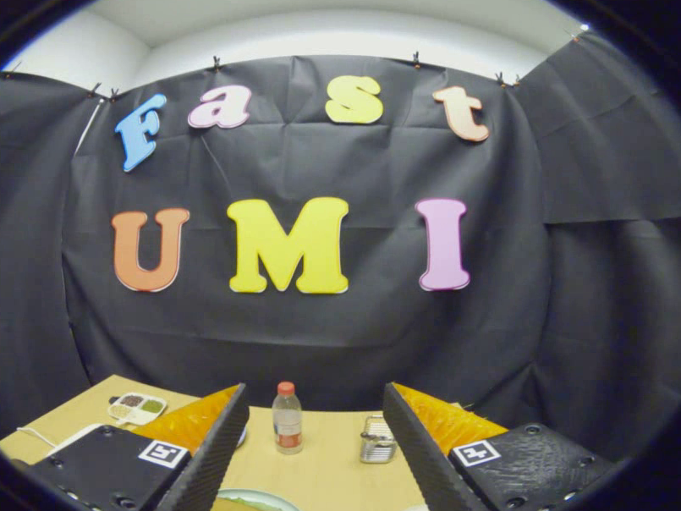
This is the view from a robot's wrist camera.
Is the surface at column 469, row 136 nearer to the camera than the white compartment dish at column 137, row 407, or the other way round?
The white compartment dish at column 137, row 407.
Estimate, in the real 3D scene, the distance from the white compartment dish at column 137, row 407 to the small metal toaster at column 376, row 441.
25.1 in.
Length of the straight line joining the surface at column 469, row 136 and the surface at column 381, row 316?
29.3 in.
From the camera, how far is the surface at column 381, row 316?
30.4 in.
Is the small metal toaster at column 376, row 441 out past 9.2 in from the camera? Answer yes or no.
Yes.
